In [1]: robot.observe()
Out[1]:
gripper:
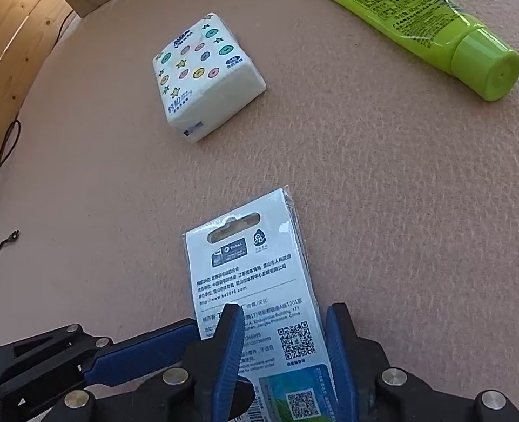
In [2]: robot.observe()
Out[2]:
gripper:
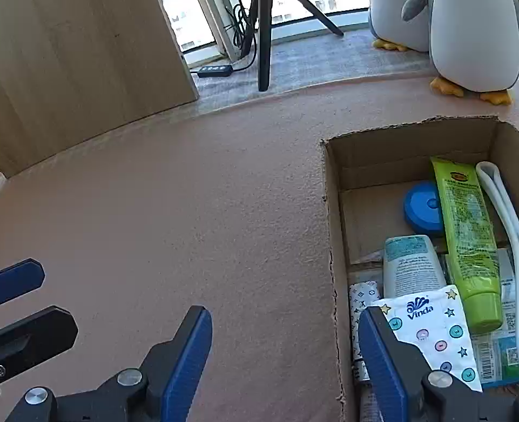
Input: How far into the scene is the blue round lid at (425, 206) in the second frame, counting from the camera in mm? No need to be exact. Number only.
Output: 243
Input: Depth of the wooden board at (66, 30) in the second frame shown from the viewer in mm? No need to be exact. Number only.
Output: 420
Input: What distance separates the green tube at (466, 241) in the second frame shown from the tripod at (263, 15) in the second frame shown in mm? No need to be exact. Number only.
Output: 387
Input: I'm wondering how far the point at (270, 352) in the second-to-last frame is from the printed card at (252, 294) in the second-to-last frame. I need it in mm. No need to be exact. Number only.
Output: 25
